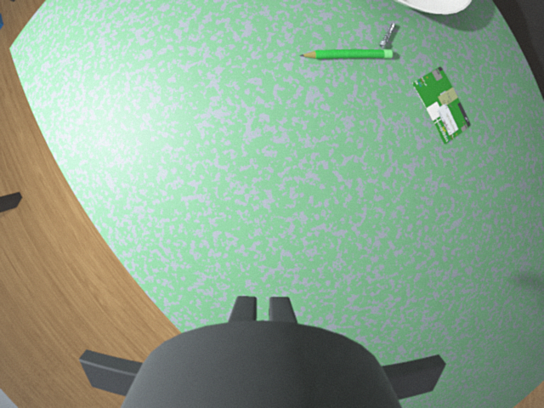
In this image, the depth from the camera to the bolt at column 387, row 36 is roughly 25.4 cm.
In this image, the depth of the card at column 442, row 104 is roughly 27.3 cm.
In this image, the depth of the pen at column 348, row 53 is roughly 25.9 cm.
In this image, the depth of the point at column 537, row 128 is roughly 26.9 cm.
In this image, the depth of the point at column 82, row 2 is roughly 25.1 cm.
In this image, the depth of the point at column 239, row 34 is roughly 26.6 cm.
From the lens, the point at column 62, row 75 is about 27.5 cm away.
